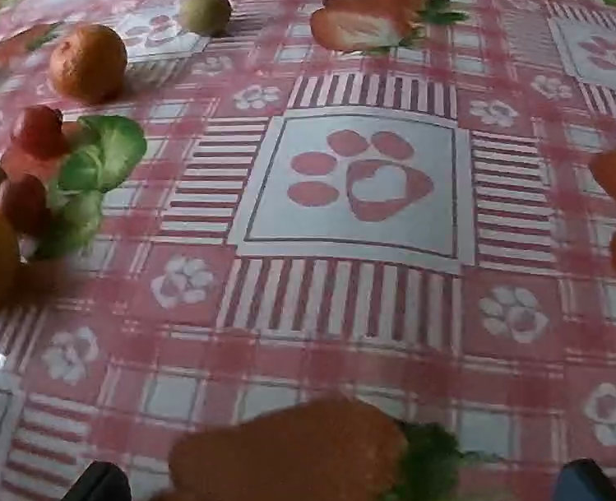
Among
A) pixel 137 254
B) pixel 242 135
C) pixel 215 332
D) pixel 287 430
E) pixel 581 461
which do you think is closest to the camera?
pixel 581 461

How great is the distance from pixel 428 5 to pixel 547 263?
17.9cm

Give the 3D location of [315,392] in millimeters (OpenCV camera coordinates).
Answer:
(2, 35, 123)

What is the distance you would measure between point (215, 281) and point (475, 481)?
0.091 metres

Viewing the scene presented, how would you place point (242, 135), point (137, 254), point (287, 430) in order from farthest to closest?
1. point (242, 135)
2. point (137, 254)
3. point (287, 430)

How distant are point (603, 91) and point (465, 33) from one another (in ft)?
0.242

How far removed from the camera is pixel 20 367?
0.137 m

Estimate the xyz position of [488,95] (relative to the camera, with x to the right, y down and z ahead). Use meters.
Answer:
(0.073, -0.067, 0.196)

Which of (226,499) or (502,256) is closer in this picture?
(226,499)

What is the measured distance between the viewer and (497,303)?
135mm

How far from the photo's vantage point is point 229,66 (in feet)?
0.741

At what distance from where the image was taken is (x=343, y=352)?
5.10 inches

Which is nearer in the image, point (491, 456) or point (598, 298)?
point (491, 456)

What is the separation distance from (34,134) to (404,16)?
0.187 meters

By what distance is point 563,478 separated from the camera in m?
0.094

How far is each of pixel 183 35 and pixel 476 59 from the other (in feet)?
0.499

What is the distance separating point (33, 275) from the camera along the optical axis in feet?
0.523

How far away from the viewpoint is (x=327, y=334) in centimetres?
13.3

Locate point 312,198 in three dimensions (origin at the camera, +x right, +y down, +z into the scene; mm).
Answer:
(2, -17, 164)

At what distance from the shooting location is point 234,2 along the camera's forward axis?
0.276 m

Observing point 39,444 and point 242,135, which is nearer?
point 39,444

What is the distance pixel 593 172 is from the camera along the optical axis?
16.5 cm
